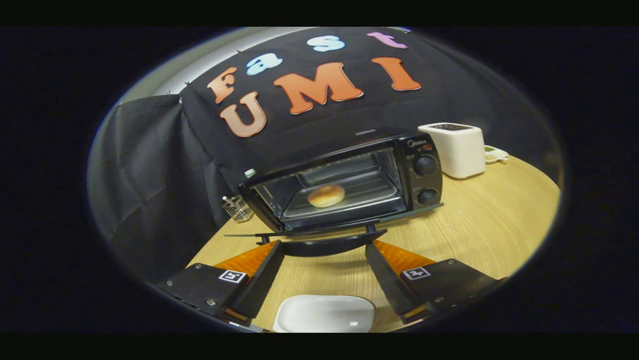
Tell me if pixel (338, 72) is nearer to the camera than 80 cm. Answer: Yes
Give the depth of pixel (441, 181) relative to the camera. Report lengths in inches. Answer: 8.4 in
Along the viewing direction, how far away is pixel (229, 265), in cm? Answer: 8.9 cm
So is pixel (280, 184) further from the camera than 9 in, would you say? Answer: Yes
